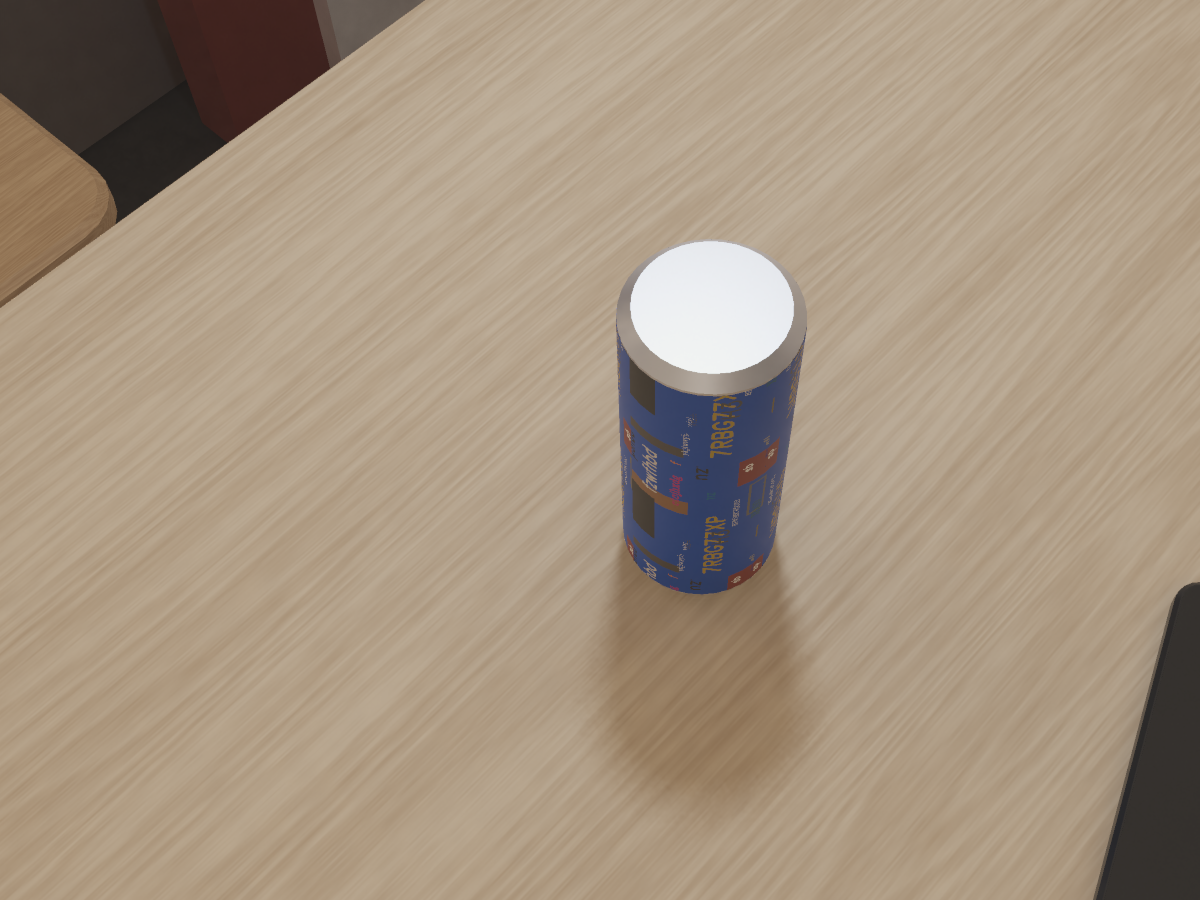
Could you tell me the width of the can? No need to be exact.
2 inches
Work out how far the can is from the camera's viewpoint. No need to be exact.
16 inches
